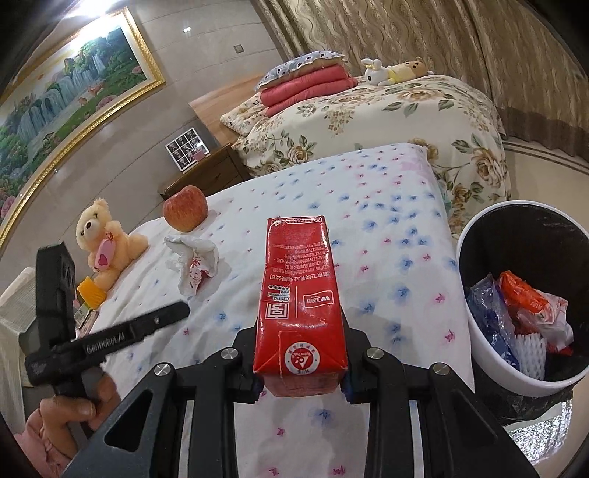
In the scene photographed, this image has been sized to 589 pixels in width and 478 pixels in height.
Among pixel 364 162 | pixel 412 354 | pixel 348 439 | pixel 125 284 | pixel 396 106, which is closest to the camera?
pixel 348 439

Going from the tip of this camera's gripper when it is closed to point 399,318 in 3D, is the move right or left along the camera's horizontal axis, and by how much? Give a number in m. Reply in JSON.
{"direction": "right", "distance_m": 0.064}

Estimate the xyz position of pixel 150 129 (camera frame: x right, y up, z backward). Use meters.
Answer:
(-1.079, 0.890, -1.200)

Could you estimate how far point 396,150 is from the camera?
29.6 centimetres

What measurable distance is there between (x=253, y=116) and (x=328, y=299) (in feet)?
5.569

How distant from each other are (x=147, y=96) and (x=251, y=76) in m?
0.966

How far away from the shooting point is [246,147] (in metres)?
1.280

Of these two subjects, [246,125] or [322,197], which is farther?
[246,125]

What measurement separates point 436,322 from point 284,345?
0.102 metres

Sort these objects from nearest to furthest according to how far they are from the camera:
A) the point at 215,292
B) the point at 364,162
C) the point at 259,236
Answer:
the point at 215,292
the point at 259,236
the point at 364,162

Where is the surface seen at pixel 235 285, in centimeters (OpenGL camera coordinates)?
(-6.5, -3.4, -22.4)

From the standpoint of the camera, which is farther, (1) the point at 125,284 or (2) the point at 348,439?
(1) the point at 125,284

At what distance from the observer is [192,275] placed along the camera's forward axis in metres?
0.234

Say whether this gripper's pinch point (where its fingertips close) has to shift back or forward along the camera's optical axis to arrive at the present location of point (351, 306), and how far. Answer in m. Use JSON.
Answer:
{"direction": "forward", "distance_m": 0.026}

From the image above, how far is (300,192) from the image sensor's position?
0.315 metres

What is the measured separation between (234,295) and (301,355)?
0.517ft

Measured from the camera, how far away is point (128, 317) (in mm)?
280

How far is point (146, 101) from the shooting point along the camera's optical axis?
109.3cm

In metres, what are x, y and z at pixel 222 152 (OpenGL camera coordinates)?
(-0.484, 0.639, -1.282)

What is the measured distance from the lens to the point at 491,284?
152 millimetres

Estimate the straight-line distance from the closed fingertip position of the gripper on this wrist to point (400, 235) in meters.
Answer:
0.113

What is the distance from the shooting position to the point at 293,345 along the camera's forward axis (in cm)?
7.3

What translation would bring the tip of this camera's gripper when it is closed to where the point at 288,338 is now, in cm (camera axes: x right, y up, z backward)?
(-0.5, 0.7, 5.5)

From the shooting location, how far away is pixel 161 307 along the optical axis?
16.7 cm

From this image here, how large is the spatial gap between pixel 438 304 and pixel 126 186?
177.4cm

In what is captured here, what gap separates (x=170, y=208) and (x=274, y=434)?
38.7 cm

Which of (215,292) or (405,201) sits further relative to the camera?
(215,292)
